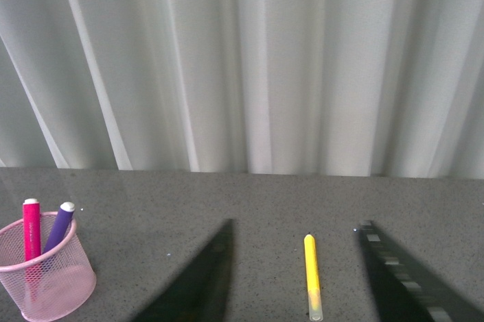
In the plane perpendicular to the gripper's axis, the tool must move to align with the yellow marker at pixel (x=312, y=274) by 4.4cm to the right and 24.9cm down.
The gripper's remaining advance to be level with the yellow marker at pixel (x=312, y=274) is 18.9cm.
